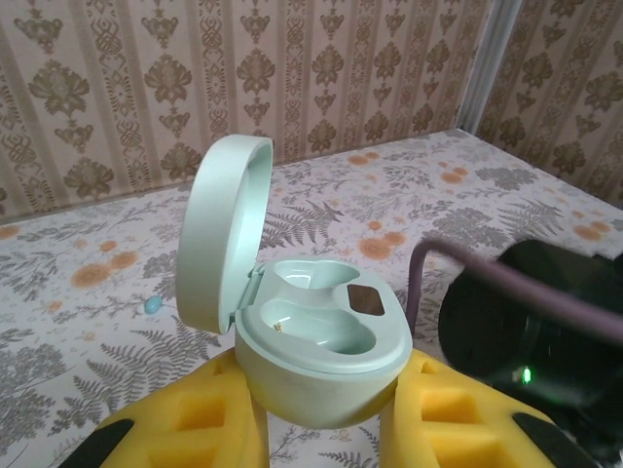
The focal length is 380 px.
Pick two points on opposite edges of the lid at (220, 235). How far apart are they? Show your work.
Real size: about 4.2 cm
Endpoints: (200, 328), (243, 135)
Apparent size = sqrt((243 - 200)^2 + (328 - 135)^2) = 198 px
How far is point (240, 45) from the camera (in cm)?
59.1
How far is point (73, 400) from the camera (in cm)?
33.8
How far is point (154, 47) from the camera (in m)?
0.53
